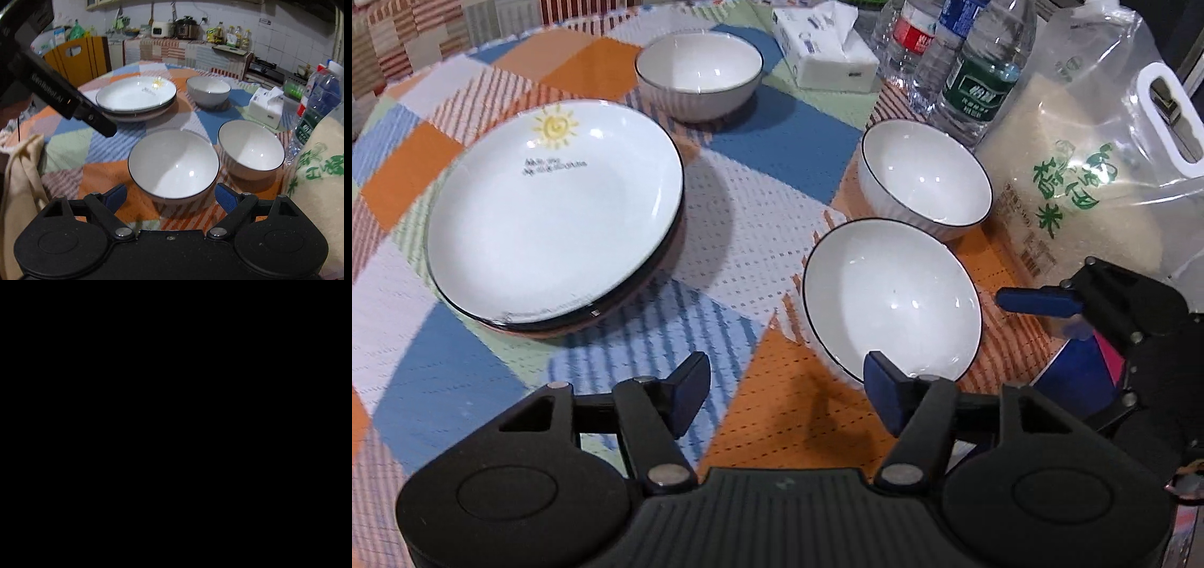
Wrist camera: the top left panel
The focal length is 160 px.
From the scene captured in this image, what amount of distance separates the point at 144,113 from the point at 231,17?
1.66 meters

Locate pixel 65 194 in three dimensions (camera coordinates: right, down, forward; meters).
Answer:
(-0.172, 0.074, 0.218)

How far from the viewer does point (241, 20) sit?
1.11 metres

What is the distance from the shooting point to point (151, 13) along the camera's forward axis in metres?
1.49

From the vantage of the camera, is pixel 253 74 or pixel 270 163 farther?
pixel 253 74

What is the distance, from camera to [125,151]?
0.957 ft

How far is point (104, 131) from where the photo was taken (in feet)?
0.55

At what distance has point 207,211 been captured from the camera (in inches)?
8.32

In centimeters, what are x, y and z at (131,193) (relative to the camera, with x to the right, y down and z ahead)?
(-5.6, 6.5, 22.9)

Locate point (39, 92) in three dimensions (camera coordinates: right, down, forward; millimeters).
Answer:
(-99, -43, 87)

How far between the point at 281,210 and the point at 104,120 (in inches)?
6.91

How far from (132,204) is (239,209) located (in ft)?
0.56

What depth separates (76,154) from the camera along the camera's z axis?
0.923 ft

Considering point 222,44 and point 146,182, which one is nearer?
point 146,182

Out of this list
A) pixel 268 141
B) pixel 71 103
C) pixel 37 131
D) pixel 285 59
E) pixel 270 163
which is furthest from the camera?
pixel 285 59

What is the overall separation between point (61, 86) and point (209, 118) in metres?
0.33

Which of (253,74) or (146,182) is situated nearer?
(146,182)

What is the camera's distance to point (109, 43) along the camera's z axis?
1.63m

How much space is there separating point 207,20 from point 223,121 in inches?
63.92

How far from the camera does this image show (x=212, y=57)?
1189 millimetres

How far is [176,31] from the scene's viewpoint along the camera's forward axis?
1392 millimetres

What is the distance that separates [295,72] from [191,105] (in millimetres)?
1550

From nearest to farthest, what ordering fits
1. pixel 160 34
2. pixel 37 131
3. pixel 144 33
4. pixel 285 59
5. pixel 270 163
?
1. pixel 270 163
2. pixel 37 131
3. pixel 285 59
4. pixel 160 34
5. pixel 144 33
